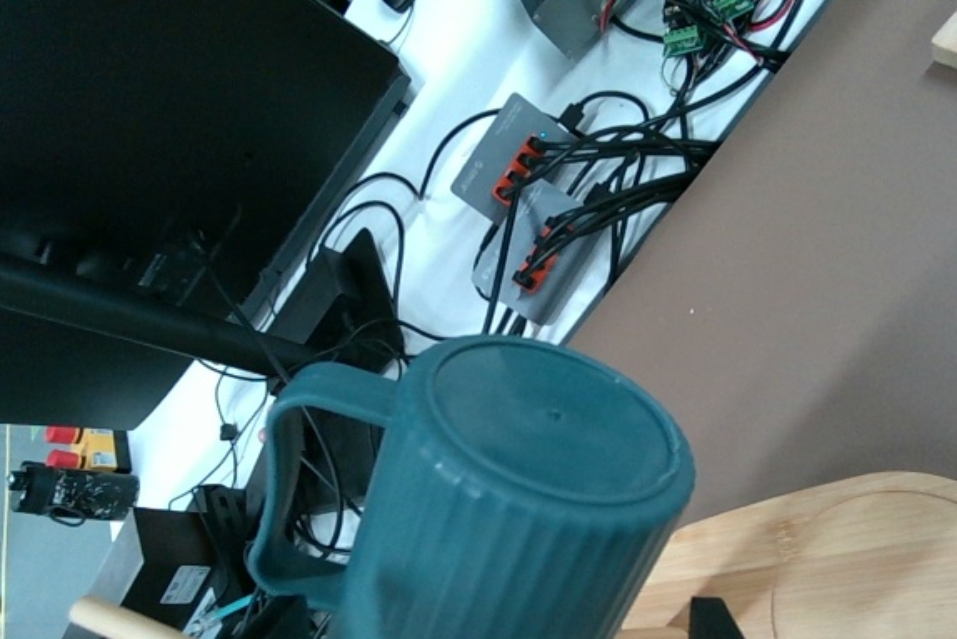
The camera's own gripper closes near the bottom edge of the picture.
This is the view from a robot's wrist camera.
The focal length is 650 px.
From fingertips to the cup @ column 519, row 518, what's the distance?
5.2 cm
